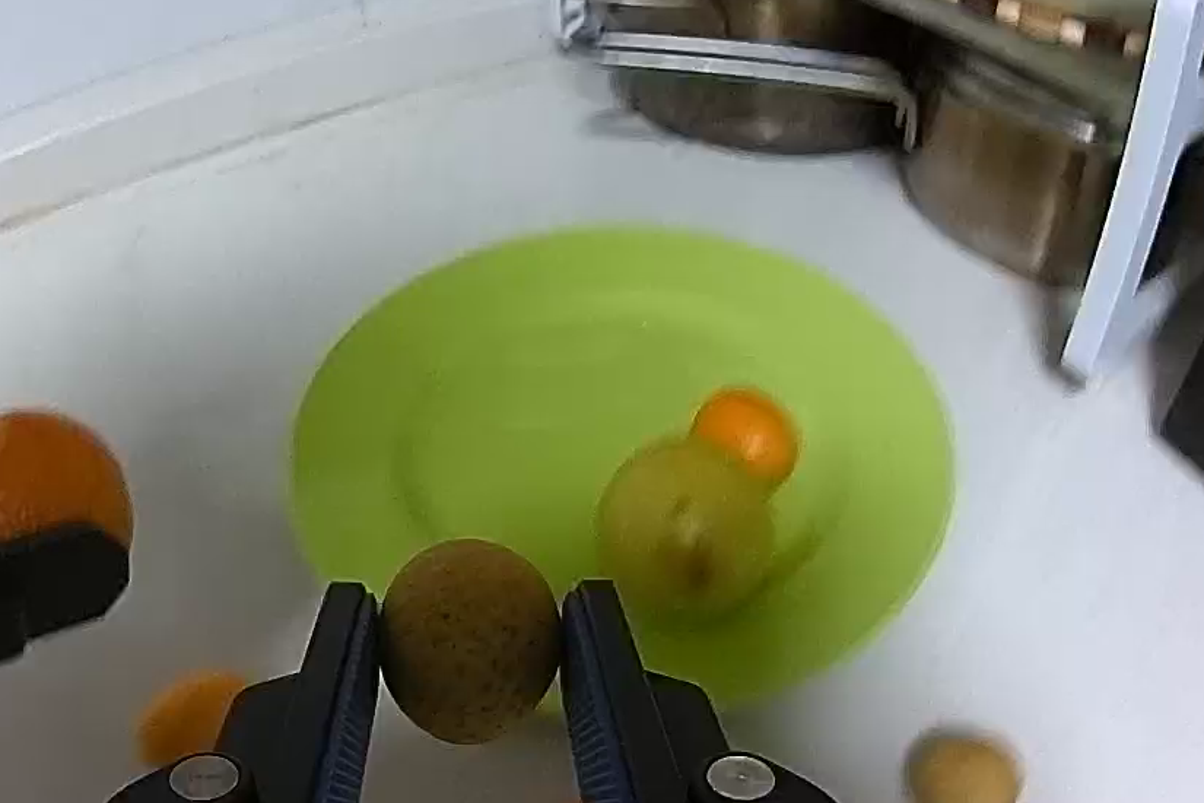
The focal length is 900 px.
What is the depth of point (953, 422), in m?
0.296
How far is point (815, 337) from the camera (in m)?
0.317
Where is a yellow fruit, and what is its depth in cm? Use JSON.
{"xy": [686, 517], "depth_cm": 21.8}
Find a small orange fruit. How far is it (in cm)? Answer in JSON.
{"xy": [21, 470], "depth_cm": 14.1}
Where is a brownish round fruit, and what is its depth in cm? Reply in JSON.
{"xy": [467, 609], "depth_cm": 11.1}
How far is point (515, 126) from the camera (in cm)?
50.6
